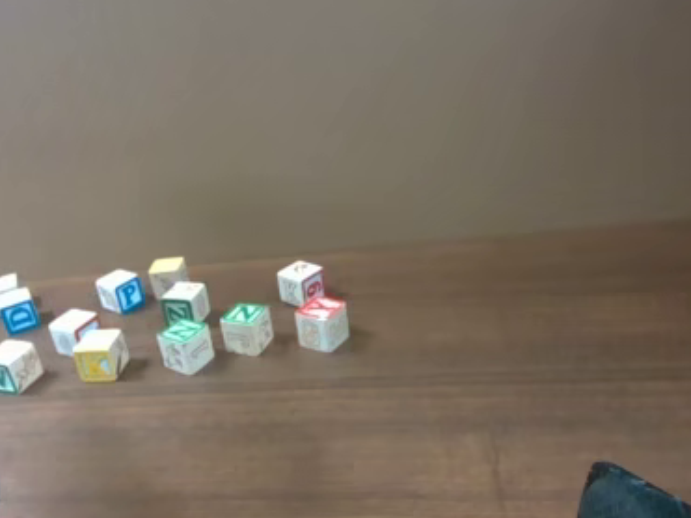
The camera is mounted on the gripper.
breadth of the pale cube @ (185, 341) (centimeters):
4.0
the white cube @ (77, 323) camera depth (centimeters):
50.4
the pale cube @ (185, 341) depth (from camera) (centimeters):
45.7
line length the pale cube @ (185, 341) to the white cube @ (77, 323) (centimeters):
10.9
